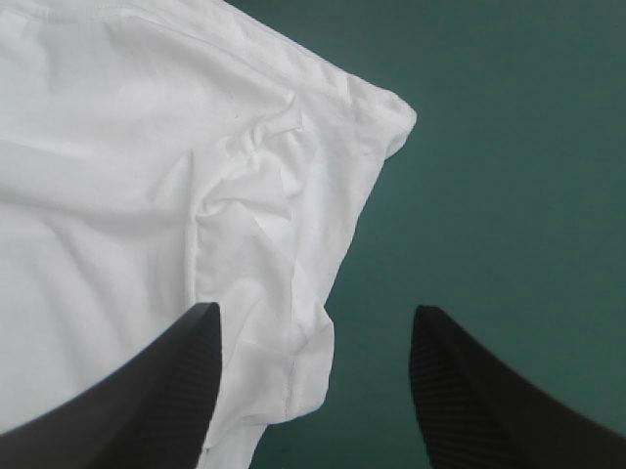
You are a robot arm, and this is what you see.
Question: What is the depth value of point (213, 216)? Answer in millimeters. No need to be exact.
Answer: about 264 millimeters

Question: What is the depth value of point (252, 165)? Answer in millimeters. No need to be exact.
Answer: about 280 millimeters

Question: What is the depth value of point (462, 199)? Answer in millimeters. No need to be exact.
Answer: about 313 millimeters

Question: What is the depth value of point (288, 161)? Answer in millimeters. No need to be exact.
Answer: about 291 millimeters

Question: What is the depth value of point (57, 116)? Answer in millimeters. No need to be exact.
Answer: about 288 millimeters

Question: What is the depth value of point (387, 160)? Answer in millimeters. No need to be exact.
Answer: about 312 millimeters

